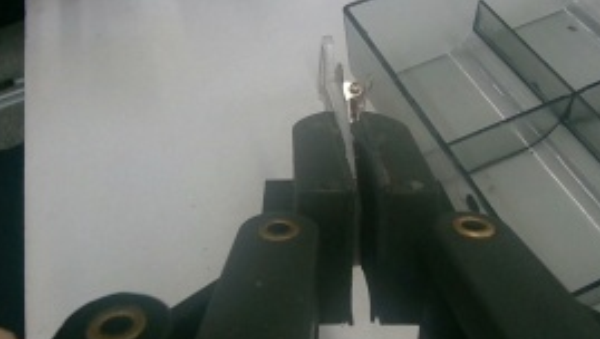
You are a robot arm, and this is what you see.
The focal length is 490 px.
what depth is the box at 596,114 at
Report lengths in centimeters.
Its depth is about 16.3 cm.
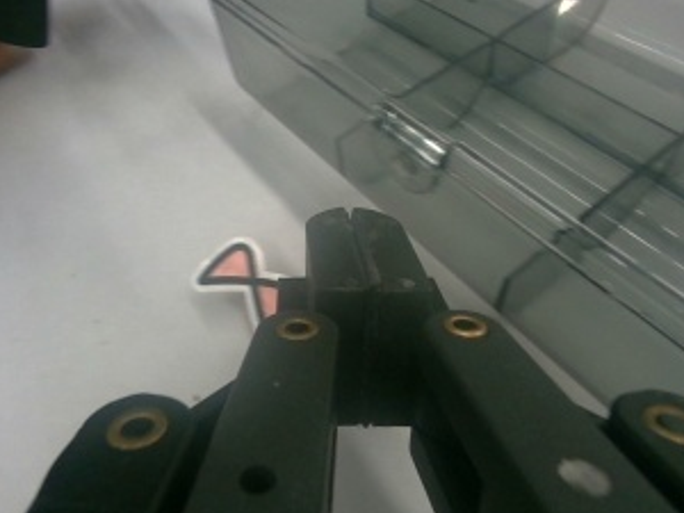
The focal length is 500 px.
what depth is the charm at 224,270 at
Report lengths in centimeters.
Its depth is about 12.9 cm.
